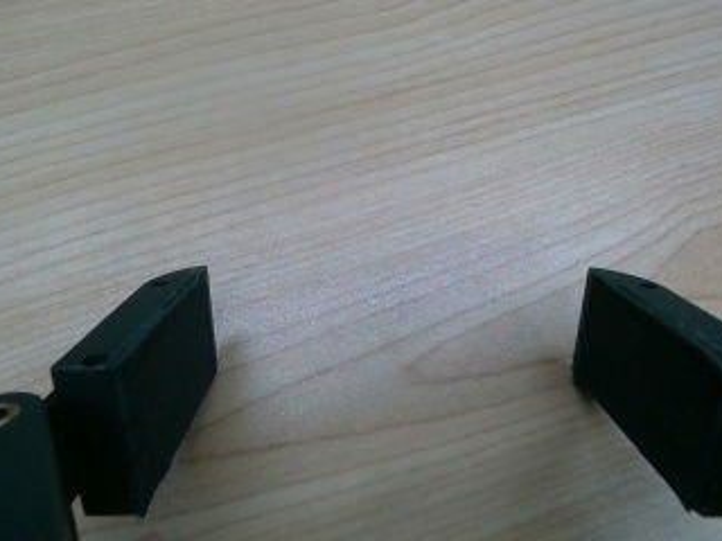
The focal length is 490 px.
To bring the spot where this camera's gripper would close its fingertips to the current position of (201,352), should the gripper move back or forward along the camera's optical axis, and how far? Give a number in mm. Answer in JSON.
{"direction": "back", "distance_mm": 30}

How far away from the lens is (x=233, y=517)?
3.55 inches

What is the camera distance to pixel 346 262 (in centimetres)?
11.6

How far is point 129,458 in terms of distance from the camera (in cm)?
6.3

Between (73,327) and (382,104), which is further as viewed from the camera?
(382,104)

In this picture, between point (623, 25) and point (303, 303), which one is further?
point (623, 25)

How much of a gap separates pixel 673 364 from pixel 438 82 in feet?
0.35

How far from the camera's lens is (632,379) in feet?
0.25

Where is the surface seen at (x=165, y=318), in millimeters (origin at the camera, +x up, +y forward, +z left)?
(-7, 72, 29)

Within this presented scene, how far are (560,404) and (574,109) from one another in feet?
0.28

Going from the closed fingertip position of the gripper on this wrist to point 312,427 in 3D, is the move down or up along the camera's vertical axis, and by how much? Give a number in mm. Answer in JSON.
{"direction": "down", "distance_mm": 24}

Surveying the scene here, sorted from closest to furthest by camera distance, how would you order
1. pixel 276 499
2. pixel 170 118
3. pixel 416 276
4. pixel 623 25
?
pixel 276 499 → pixel 416 276 → pixel 170 118 → pixel 623 25

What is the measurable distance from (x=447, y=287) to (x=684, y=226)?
0.208ft

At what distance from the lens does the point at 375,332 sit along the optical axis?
0.355ft

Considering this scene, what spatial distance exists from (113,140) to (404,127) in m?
0.08

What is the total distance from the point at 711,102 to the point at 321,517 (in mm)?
155

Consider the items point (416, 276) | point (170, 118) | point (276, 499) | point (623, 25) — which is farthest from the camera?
point (623, 25)

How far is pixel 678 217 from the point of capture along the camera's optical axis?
125 mm

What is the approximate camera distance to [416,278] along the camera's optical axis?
0.12 metres

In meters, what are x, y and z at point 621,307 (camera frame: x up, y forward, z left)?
(-0.006, 0.080, -0.042)

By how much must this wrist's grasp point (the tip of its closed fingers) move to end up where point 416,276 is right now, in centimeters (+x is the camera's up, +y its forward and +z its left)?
(0.6, 0.1, -0.6)

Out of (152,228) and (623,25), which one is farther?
(623,25)

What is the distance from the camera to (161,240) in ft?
0.39

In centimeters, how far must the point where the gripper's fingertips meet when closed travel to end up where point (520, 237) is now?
3.7

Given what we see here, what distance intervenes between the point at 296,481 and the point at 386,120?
0.315 ft

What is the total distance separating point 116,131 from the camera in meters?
0.13

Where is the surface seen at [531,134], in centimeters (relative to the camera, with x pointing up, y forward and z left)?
(3.8, 13.7, -4.7)
